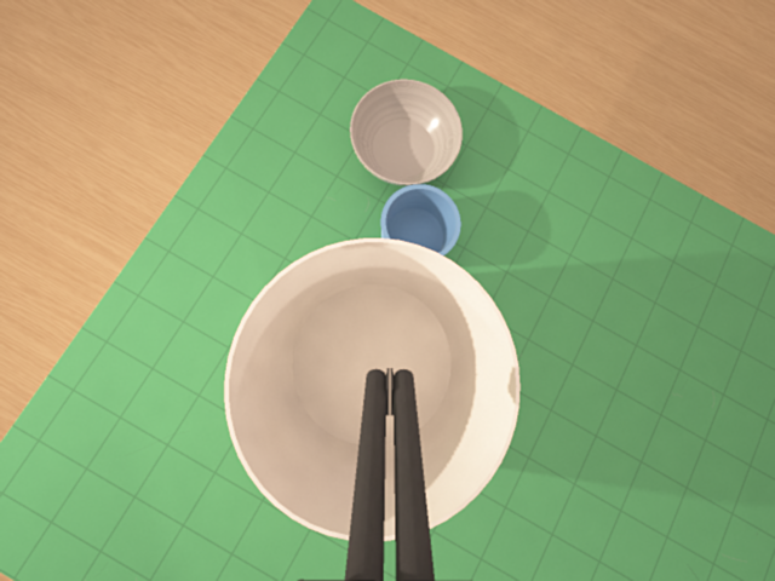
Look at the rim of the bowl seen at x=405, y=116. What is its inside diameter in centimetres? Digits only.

10.3

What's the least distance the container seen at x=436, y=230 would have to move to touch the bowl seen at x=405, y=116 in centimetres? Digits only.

0.8

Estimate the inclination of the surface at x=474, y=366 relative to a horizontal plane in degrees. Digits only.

87

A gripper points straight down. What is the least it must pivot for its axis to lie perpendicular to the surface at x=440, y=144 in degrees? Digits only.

44

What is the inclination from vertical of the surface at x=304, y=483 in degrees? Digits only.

2

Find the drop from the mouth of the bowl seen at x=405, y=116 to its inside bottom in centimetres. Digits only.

3.0

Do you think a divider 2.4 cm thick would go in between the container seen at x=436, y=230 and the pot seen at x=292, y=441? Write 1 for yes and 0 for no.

0

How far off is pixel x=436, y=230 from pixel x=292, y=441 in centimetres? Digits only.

22.5

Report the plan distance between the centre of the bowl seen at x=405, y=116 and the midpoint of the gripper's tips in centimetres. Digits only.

21.5

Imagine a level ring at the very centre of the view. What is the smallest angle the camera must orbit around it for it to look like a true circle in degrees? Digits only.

8

